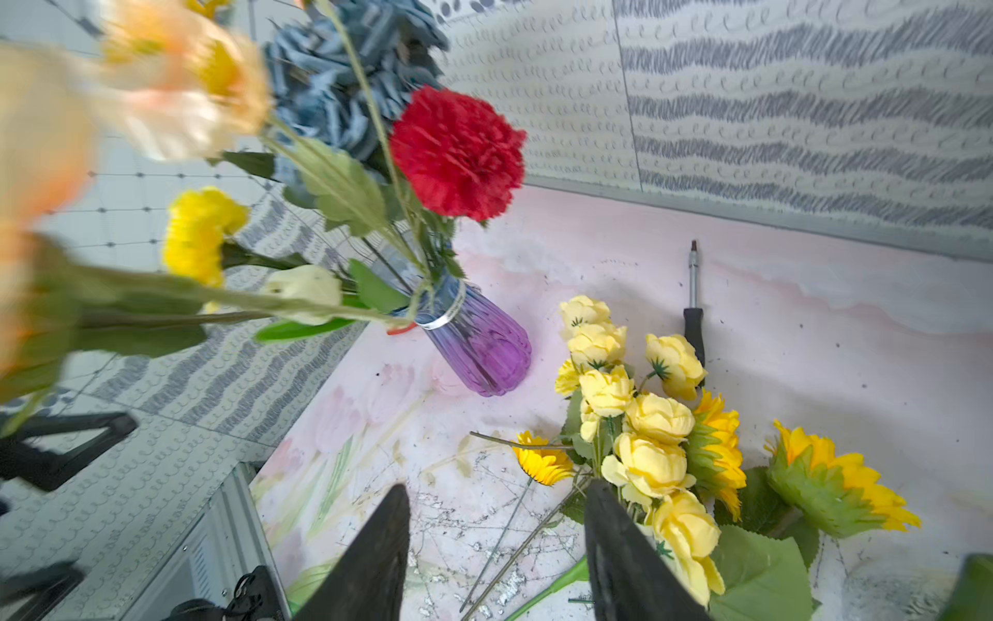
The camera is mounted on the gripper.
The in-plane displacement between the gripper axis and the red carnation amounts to 0.8 inches left and 3.0 inches up.
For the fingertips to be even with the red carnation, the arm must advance 5.0 inches.
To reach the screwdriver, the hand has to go right.
